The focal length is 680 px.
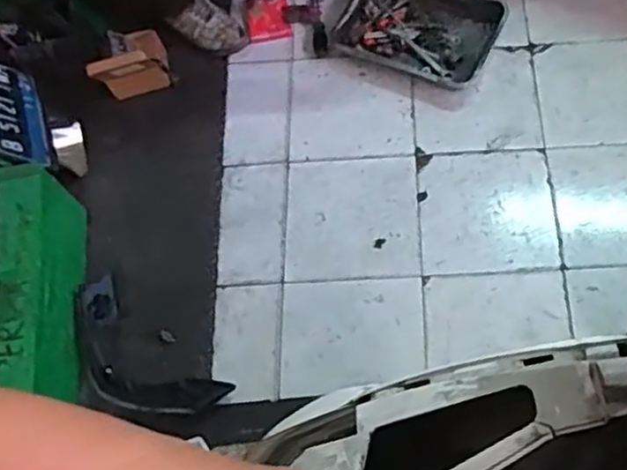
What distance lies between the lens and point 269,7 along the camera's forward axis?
1800 millimetres

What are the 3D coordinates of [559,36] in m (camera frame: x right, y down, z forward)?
(0.613, -0.495, 1.628)

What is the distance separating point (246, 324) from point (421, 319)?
14.43 inches

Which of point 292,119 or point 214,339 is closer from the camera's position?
point 214,339

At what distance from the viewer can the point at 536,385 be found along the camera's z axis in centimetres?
49.2

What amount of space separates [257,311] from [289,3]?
0.838 m

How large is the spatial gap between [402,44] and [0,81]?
902 mm

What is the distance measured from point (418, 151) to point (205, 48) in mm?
607

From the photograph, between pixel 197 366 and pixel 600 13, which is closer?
pixel 197 366

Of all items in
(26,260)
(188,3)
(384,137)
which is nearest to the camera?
(26,260)

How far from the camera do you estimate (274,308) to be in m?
1.475

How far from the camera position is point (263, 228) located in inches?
61.17

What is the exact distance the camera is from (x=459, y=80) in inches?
63.31

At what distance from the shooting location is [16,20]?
1.722 meters

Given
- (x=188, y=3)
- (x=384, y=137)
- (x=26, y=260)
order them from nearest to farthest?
(x=26, y=260), (x=384, y=137), (x=188, y=3)

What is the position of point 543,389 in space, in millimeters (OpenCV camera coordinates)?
(169, 113, 488)

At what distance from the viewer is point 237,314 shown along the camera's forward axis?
1484 mm

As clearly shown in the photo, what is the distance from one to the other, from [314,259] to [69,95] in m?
0.746

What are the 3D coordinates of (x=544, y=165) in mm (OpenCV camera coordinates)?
(524, -158, 1493)

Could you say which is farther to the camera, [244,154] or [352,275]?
[244,154]

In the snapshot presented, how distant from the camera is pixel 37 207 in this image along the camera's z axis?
1406mm

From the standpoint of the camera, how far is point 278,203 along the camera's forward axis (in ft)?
5.164

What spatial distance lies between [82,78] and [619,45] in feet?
4.277
